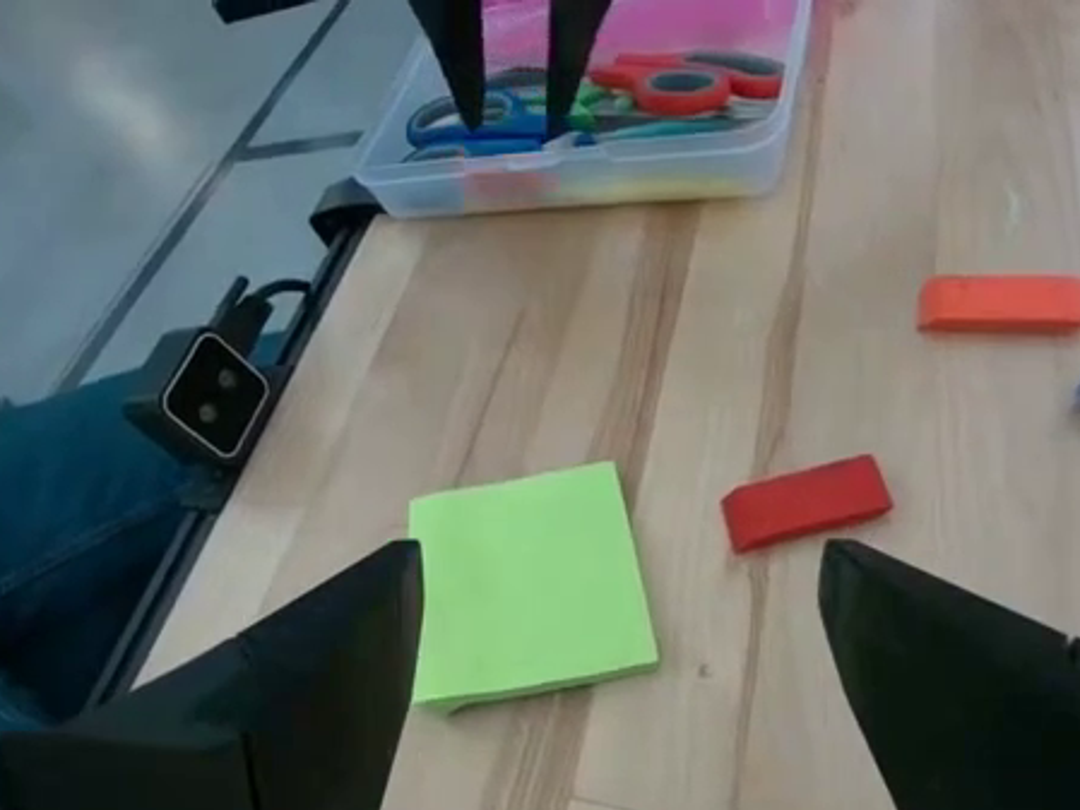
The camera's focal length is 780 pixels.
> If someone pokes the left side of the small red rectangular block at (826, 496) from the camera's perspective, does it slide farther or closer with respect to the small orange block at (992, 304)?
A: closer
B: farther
A
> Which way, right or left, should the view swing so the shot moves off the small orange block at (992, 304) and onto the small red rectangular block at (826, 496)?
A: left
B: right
A
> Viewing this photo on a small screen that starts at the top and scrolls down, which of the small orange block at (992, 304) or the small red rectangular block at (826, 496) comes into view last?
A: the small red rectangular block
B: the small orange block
A
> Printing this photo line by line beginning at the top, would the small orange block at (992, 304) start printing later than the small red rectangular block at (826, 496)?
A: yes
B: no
B
